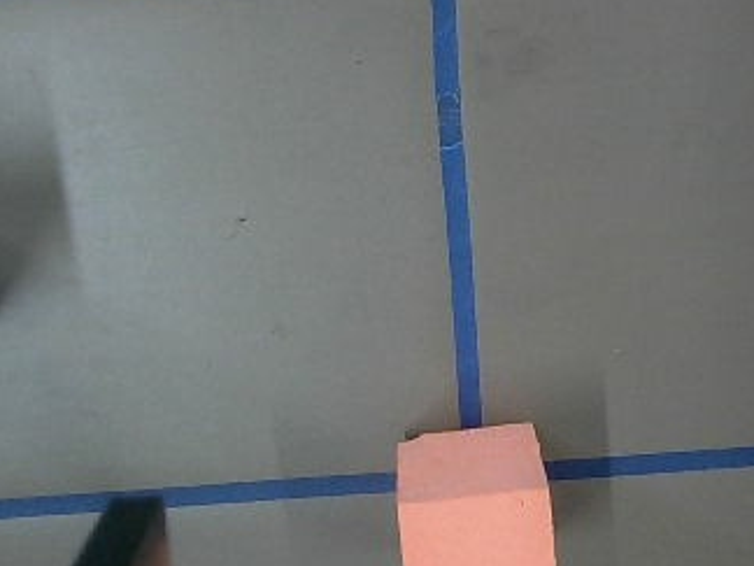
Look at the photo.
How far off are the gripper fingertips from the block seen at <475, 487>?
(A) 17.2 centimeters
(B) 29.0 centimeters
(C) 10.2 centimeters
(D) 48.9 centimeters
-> (B)
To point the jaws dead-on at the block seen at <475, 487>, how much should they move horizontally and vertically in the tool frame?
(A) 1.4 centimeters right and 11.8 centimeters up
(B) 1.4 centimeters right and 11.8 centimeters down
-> (B)
